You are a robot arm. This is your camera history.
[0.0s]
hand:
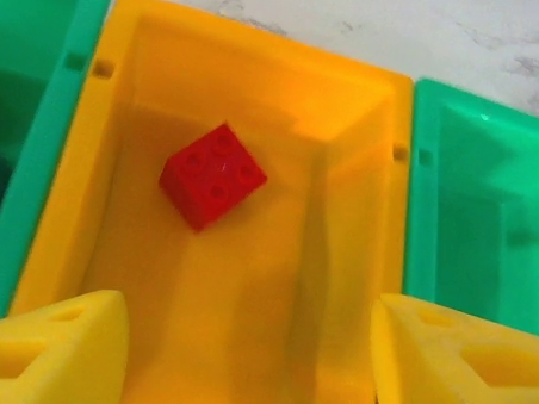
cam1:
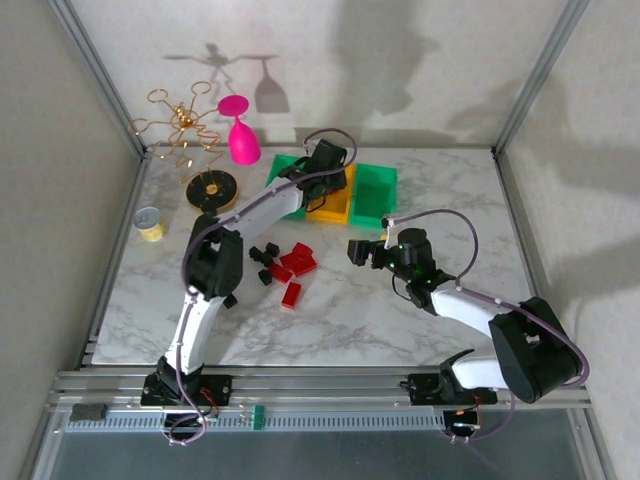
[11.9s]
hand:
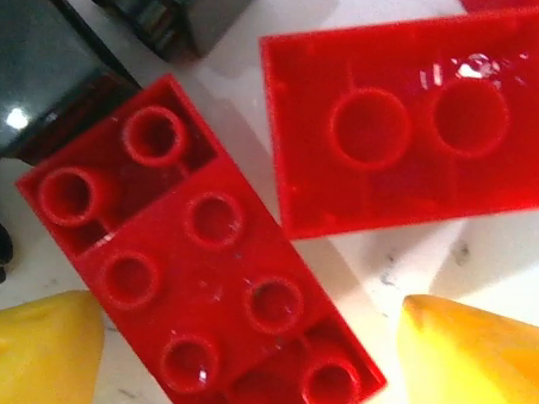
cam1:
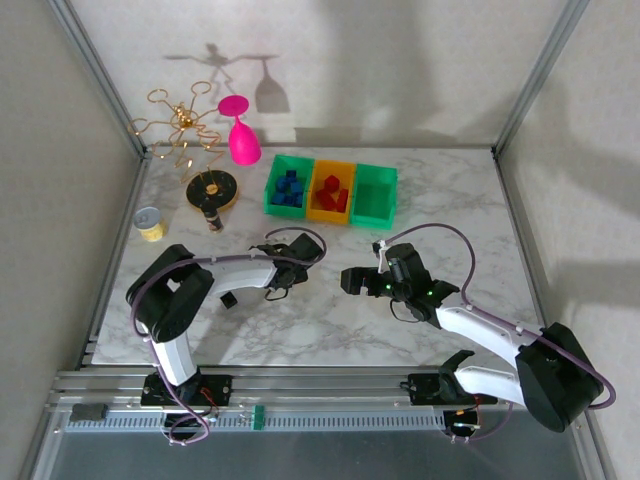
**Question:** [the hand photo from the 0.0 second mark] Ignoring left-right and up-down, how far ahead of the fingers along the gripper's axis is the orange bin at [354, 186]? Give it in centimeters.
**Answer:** 10.1 cm.

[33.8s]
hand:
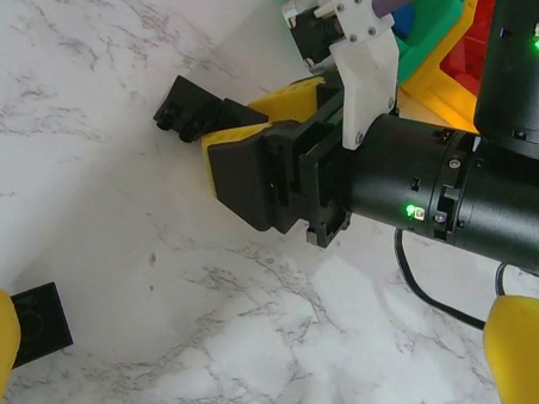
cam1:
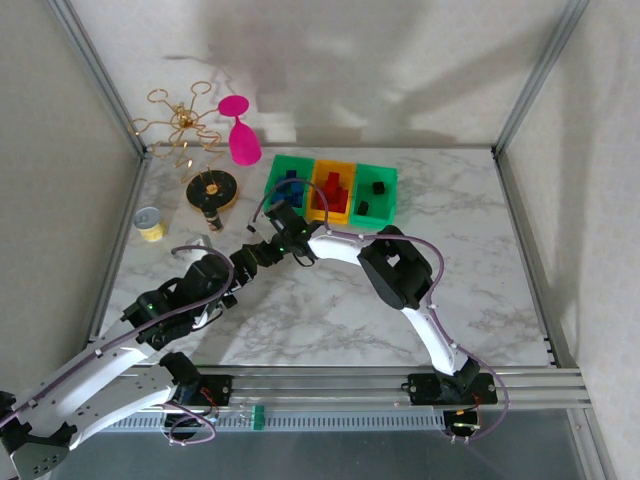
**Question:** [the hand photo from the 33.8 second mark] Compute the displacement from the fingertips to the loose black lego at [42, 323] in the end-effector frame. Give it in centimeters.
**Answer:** 9.9 cm left; 10.0 cm down; 8.7 cm forward.

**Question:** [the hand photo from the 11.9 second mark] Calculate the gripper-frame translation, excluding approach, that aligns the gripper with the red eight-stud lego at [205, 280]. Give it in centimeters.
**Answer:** 0.7 cm left; 2.3 cm up.

